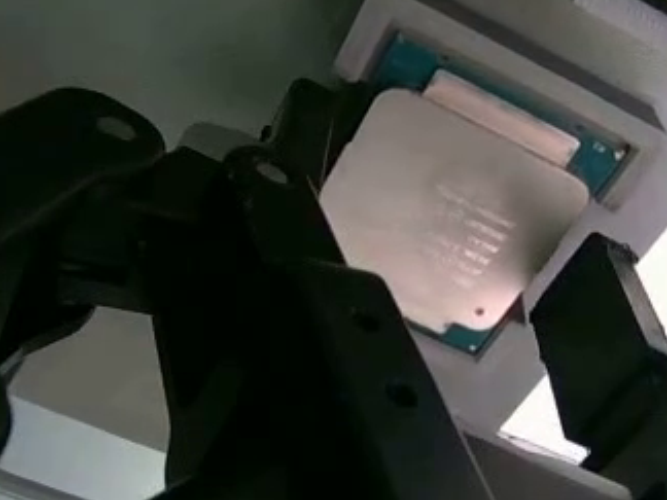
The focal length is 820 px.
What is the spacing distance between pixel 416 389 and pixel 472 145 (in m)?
0.07

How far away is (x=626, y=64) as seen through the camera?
142 mm

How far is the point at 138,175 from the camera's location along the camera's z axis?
10.3cm

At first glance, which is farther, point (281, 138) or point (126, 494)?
point (126, 494)

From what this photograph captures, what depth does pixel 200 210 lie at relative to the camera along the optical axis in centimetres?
10.6

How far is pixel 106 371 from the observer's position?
197mm

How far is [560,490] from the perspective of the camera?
0.09 meters

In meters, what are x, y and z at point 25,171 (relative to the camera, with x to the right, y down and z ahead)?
(-0.033, -0.008, 0.090)

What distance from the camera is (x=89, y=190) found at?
0.312ft

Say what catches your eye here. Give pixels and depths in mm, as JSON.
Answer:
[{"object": "cpu", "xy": [455, 223], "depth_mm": 147}]

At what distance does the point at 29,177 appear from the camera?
0.293 feet

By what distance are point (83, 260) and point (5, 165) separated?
14 millimetres

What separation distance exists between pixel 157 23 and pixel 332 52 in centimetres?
3.2

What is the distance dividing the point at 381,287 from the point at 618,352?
0.05m

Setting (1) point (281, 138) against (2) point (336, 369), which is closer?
(2) point (336, 369)

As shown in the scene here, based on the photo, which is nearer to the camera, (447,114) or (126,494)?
(447,114)

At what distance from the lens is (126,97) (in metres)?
0.16

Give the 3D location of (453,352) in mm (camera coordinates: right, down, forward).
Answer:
(25, 21, 167)
